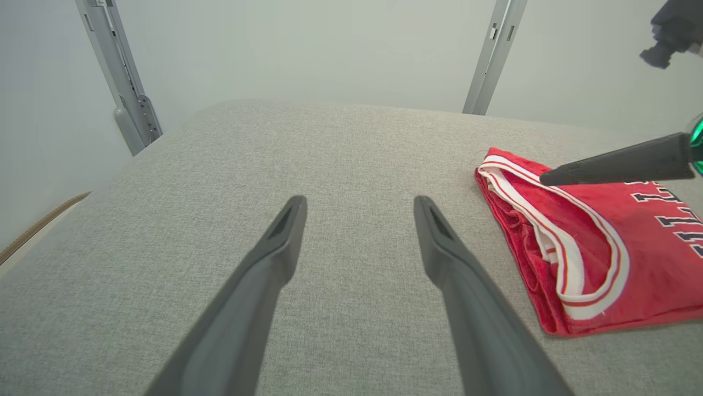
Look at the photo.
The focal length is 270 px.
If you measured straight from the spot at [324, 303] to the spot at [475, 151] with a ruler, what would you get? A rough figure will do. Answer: 0.28 m
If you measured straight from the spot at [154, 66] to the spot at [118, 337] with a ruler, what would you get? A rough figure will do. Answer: 0.84 m
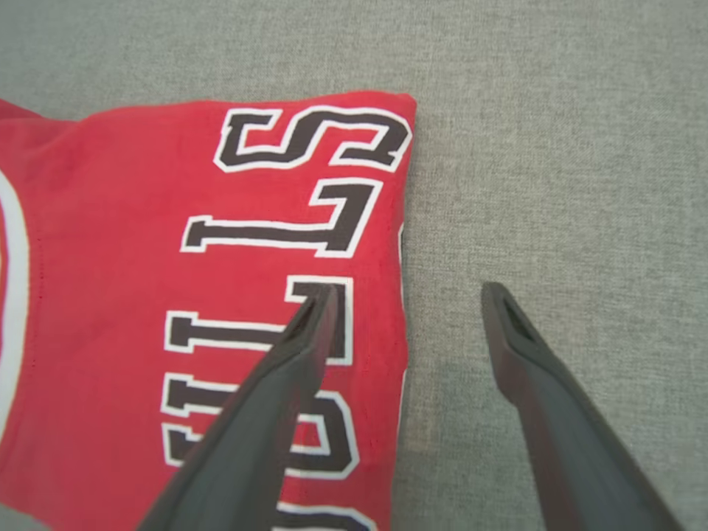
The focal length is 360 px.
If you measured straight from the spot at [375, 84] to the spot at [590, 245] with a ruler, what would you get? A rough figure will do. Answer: 0.11 m
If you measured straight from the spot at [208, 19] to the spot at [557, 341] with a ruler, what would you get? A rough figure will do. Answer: 0.22 m
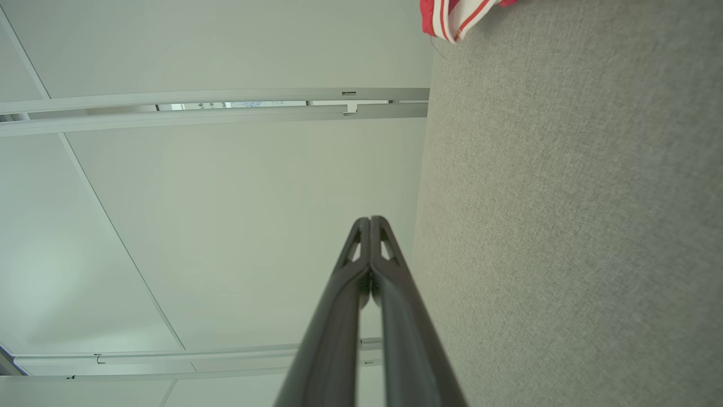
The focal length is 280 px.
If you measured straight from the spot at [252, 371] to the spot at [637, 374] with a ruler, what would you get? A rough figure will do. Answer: 1.38 m
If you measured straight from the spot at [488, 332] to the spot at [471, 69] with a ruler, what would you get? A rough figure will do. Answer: 0.25 m
